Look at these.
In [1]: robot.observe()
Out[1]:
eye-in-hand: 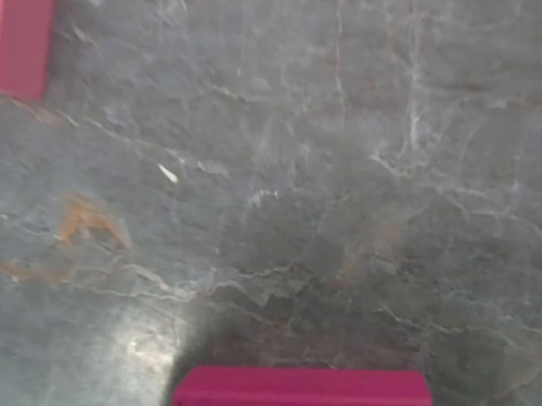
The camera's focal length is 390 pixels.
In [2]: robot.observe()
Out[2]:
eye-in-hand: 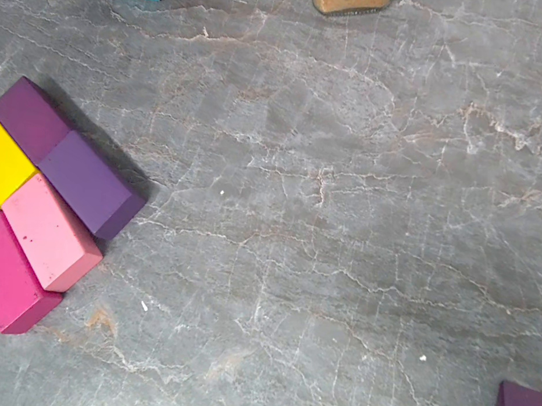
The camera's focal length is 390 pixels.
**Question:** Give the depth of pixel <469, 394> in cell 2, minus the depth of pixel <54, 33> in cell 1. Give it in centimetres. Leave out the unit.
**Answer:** 5.6

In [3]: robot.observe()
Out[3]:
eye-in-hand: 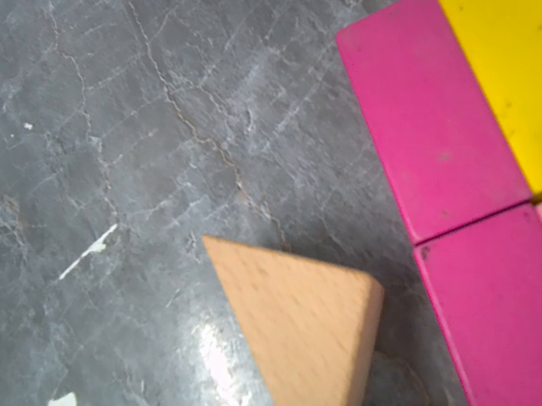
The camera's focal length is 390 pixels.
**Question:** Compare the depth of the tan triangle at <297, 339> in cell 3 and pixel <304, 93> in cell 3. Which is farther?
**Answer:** pixel <304, 93> in cell 3

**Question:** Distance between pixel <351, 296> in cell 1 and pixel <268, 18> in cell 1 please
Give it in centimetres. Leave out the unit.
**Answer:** 6.9

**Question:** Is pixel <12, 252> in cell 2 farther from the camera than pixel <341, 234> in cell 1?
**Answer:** Yes

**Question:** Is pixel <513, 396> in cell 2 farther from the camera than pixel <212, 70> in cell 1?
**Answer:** Yes

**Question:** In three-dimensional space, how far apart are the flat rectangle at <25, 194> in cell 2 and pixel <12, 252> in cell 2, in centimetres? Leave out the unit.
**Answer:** 3.2

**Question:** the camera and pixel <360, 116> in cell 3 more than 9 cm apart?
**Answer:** Yes

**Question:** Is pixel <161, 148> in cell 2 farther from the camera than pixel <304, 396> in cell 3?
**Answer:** Yes

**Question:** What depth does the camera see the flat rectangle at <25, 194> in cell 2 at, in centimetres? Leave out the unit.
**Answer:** 25.3

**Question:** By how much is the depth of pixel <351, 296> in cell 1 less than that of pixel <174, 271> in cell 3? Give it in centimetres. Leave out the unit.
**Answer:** 2.8

